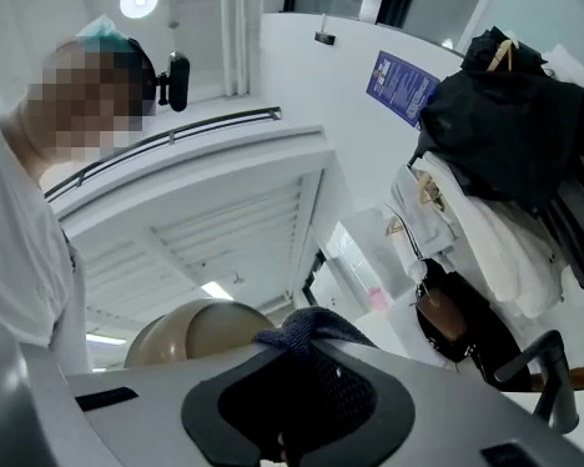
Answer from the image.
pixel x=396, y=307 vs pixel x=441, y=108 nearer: pixel x=441, y=108
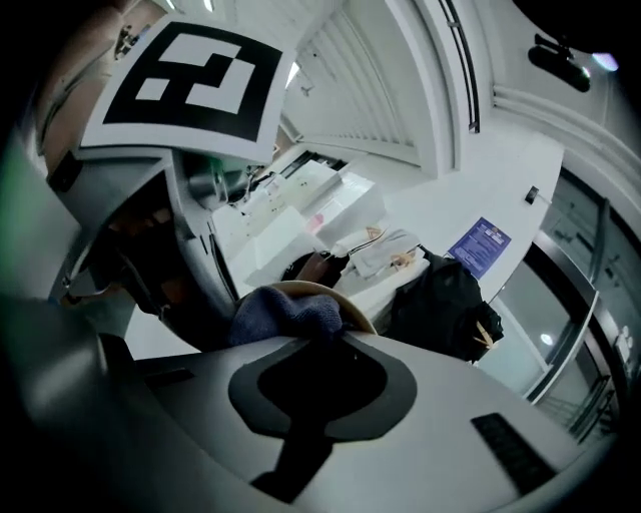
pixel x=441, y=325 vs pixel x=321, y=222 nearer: pixel x=441, y=325
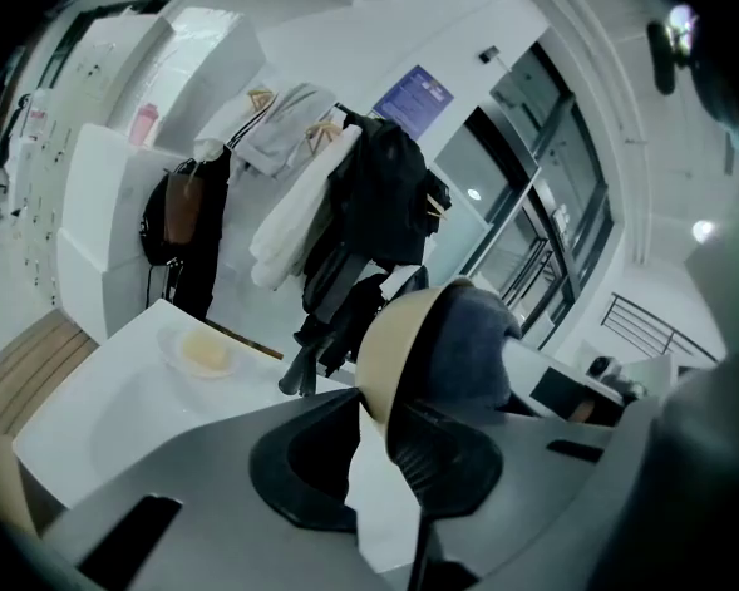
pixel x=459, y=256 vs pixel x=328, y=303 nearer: pixel x=328, y=303
